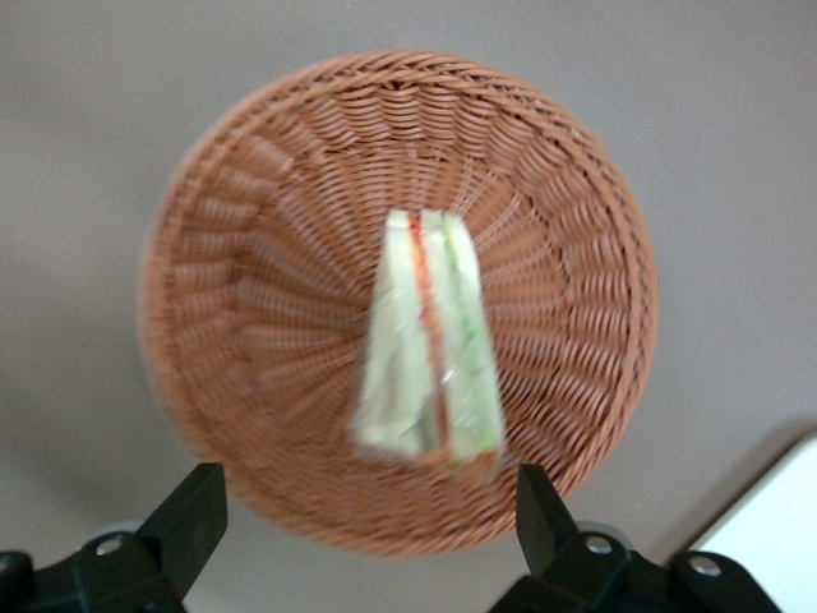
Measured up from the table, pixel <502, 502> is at 43 millimetres.
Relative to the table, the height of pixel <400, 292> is 76 millimetres.
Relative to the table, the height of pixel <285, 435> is 20 millimetres.
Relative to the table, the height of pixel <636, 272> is 50 millimetres.
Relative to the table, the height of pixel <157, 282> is 55 millimetres.
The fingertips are 177 millimetres off the table.
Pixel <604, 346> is 35 millimetres above the table.
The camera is 326 millimetres above the table.
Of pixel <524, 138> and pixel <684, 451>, pixel <524, 138> is higher.
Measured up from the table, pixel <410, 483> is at 20 millimetres.
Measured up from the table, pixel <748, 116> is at 0 millimetres.
